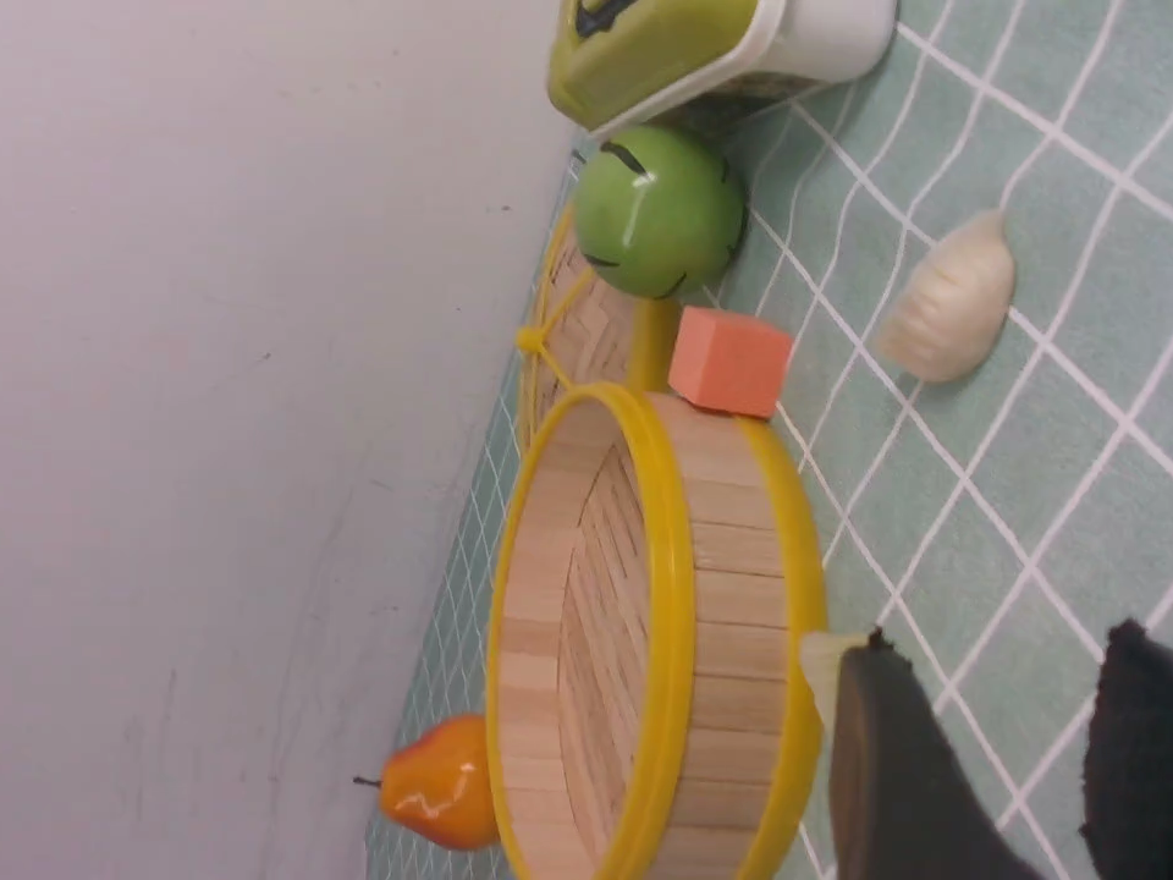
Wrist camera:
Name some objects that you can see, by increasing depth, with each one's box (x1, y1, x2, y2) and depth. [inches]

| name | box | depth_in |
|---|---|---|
| white dumpling | [874, 210, 1015, 383] | 12.9 |
| bamboo steamer basket | [486, 383, 826, 880] | 15.0 |
| orange block | [668, 307, 792, 419] | 17.4 |
| green round fruit | [574, 126, 747, 298] | 18.4 |
| orange pear | [356, 714, 499, 851] | 26.5 |

